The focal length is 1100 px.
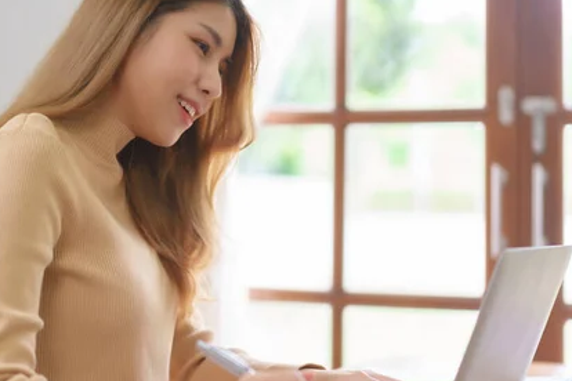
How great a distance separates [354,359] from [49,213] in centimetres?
191

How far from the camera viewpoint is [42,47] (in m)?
3.21

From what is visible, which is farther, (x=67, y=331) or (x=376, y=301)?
(x=376, y=301)

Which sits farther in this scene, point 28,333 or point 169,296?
point 169,296

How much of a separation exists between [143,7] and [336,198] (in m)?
1.66

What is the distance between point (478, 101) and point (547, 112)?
0.62ft

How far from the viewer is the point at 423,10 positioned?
299 cm

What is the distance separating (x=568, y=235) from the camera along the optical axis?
9.21 ft

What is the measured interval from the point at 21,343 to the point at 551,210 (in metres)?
1.97

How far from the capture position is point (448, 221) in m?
2.95

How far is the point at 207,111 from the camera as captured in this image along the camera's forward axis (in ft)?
5.53

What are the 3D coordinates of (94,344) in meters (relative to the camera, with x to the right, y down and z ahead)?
(-0.22, 0.18, 1.27)

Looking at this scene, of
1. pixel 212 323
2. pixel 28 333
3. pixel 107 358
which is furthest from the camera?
pixel 212 323

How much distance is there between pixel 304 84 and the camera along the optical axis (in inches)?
121

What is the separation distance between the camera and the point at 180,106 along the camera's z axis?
146 centimetres

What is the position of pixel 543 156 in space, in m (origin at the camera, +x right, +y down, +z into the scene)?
(0.66, -0.09, 2.82)

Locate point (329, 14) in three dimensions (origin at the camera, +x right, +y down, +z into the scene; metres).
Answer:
(0.12, -0.49, 3.06)

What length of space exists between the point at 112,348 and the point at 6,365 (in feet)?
0.81

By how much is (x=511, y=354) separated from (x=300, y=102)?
1.93m

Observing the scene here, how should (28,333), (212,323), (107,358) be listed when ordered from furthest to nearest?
(212,323), (107,358), (28,333)

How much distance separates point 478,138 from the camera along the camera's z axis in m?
2.90

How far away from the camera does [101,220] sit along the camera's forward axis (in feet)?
4.34

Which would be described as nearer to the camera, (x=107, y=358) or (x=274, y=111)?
(x=107, y=358)
